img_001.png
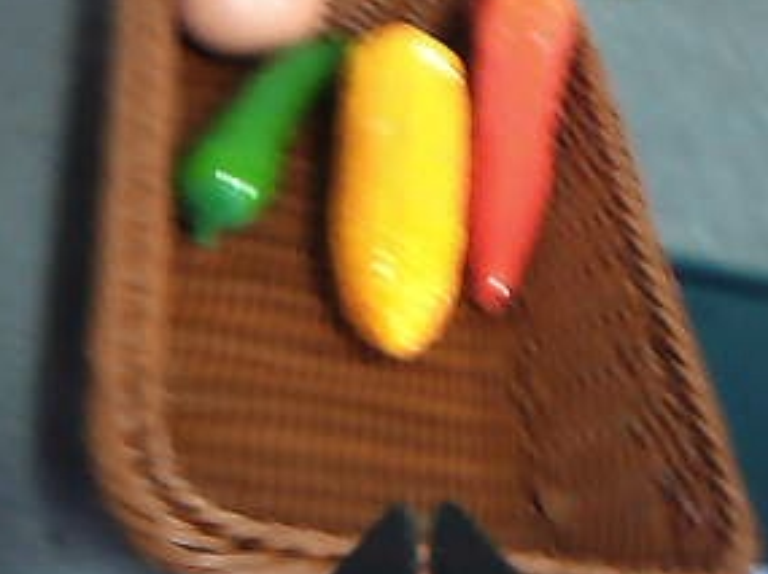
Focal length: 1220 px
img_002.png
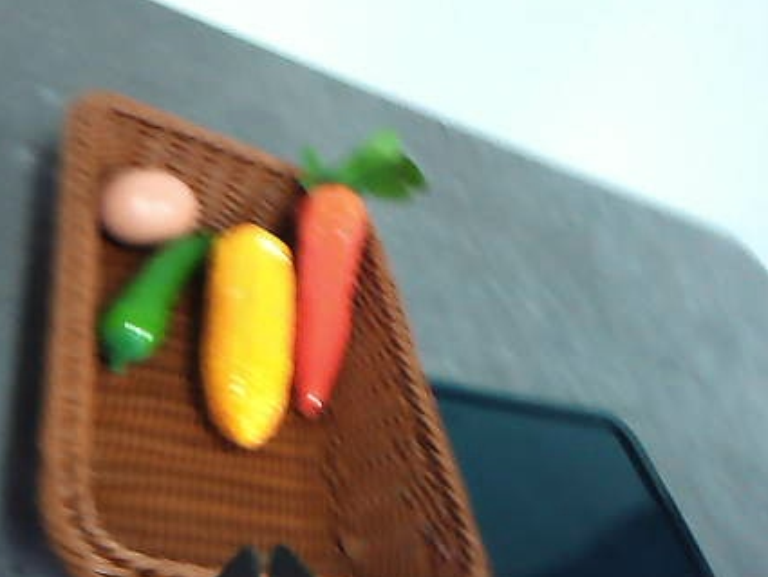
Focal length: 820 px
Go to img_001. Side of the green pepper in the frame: left.
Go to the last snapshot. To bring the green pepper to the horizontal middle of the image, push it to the right.
